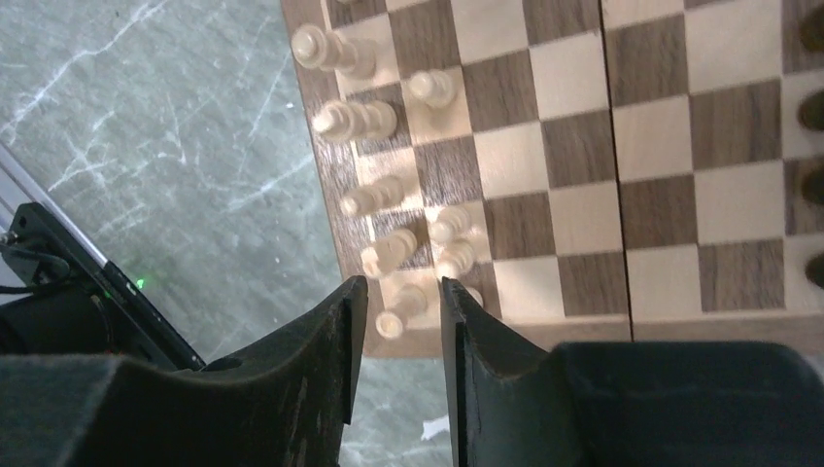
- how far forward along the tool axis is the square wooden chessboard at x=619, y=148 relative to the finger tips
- Approximately 5.8 cm
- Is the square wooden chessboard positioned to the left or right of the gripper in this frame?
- Right
